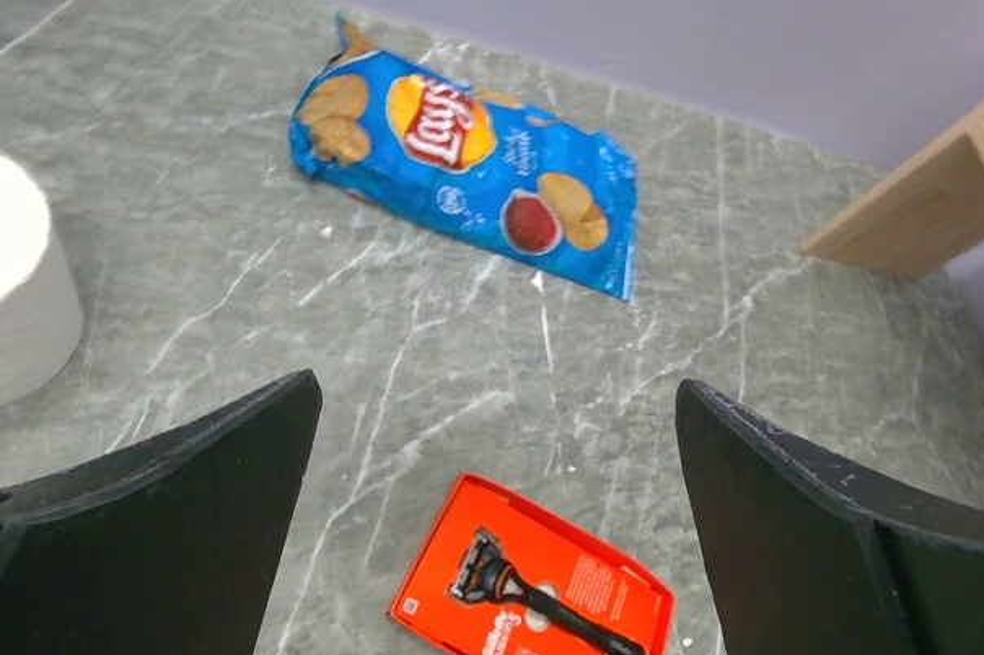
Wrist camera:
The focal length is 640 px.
Question: left or right to line up w/ the blue chip bag at (476, 165)?
(a) left (b) right
Answer: (a)

Question: How far ahead of the fingertips is the blue chip bag at (476, 165), measured along the gripper's pointing direction?
(a) 0.352 m (b) 0.174 m
Answer: (a)

Question: Is the razor at (486, 579) less than 0.14 m from where the fingers end?
(a) Yes (b) No
Answer: (b)

Question: Sideways distance, fingertips to the bare white roll at (41, 315)?
(a) 0.241 m to the right (b) 0.241 m to the left
Answer: (b)

